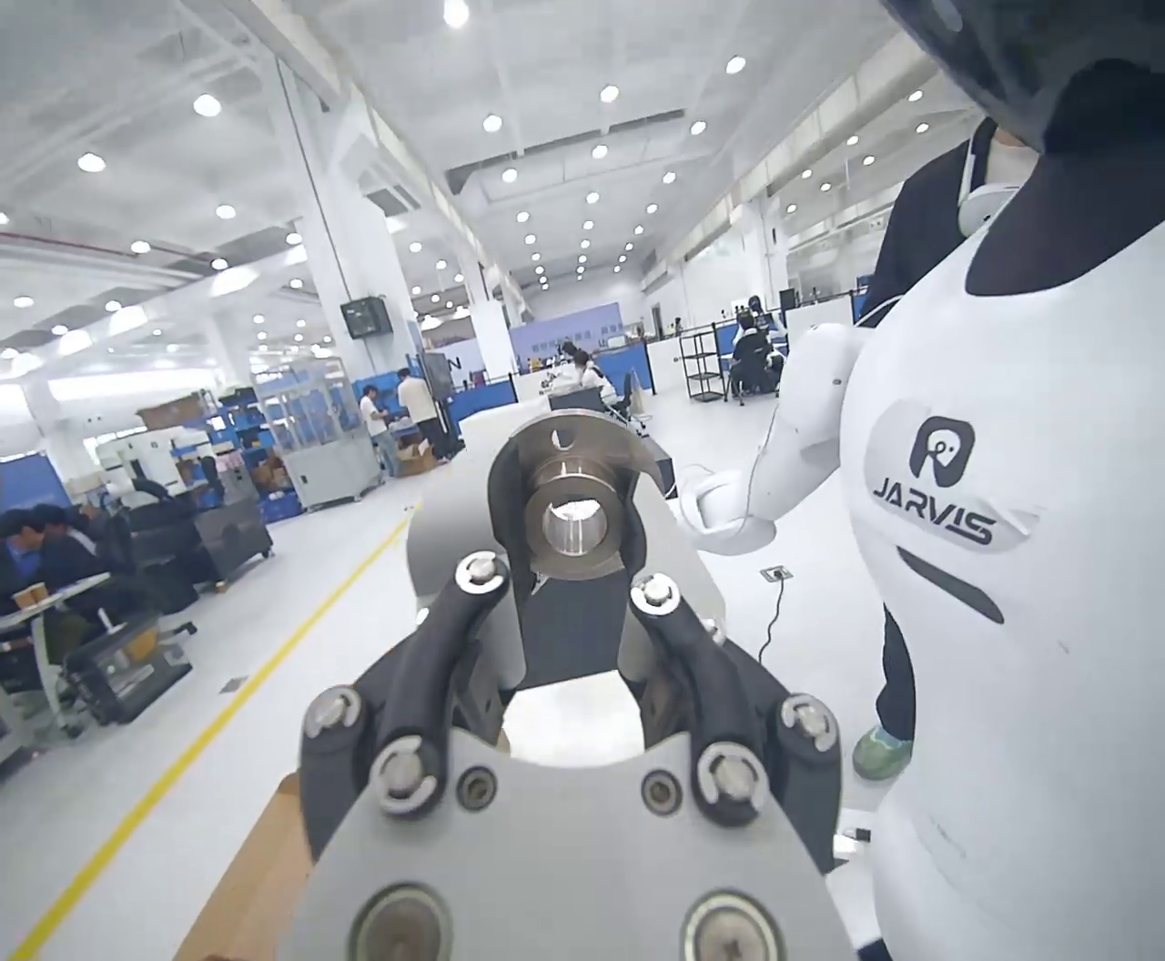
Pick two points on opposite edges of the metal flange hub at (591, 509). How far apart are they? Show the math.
Actual size ≈ 5.2 cm
Opposite edges: (563, 411), (610, 573)
Size in the image = √((610 - 563)² + (573 - 411)²) = 169 px
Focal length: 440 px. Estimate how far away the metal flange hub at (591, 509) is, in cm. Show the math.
Distance from the camera = focal length × actual size / size in the image = 440 × 5.2 / 169 = 13.5 cm
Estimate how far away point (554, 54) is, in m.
4.527
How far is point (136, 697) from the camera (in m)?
2.218
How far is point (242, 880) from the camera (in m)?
0.592
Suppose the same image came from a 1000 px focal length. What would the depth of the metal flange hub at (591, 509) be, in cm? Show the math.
Distance from the camera = focal length × actual size / size in the image = 1000 × 5.2 / 169 = 30.8 cm
